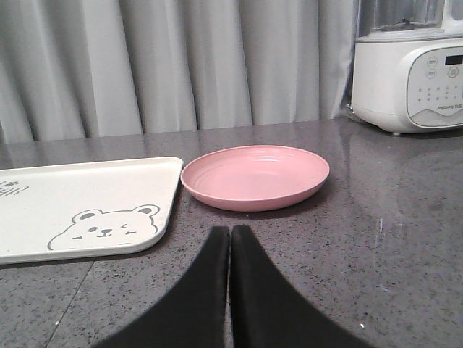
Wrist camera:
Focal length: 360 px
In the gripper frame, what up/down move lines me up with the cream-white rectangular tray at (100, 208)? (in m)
0.148 m down
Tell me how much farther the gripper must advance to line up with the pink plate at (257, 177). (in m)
Around 0.367 m
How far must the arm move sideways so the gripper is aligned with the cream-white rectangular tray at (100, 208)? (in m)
0.163 m to the left
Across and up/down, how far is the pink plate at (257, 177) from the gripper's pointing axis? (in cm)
4.2 cm to the right, then 13.3 cm down
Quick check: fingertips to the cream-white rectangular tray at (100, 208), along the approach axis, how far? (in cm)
Around 30.7 cm
